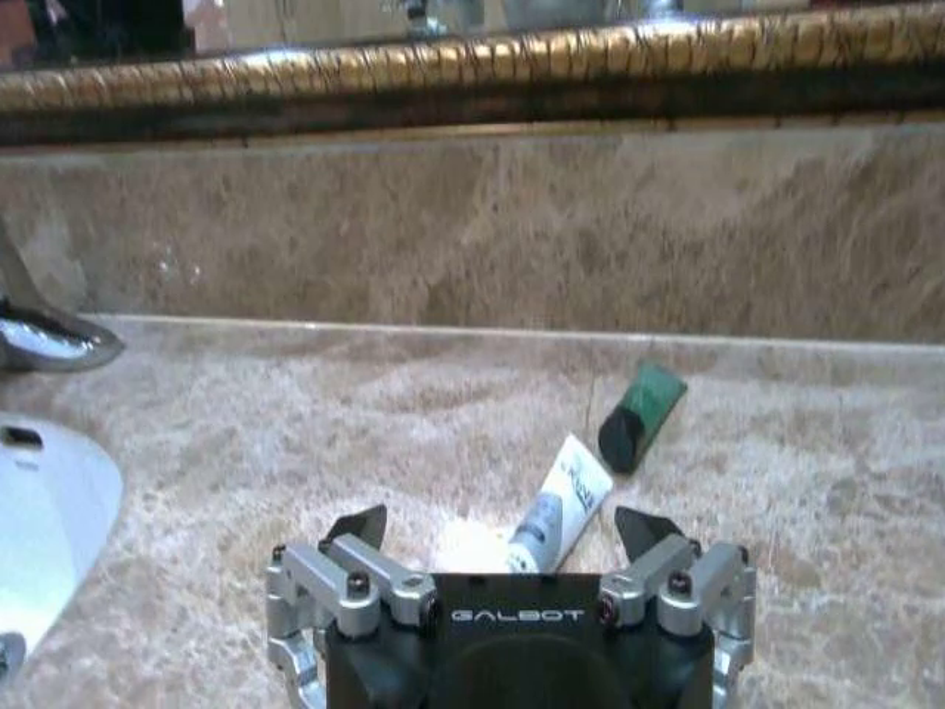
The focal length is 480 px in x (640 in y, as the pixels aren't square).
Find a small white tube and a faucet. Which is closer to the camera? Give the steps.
Small white tube: pixel (579, 483), depth ≈ 26.8 cm
Faucet: pixel (45, 338), depth ≈ 41.1 cm
Compare the depths: 26.8 < 41.1
Answer: small white tube
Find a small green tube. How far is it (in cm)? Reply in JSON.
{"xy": [628, 432], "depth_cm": 28.4}
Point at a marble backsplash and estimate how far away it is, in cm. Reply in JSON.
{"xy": [756, 232], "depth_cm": 35.4}
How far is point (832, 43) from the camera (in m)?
0.305
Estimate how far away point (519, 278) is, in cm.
39.8
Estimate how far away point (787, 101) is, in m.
0.325
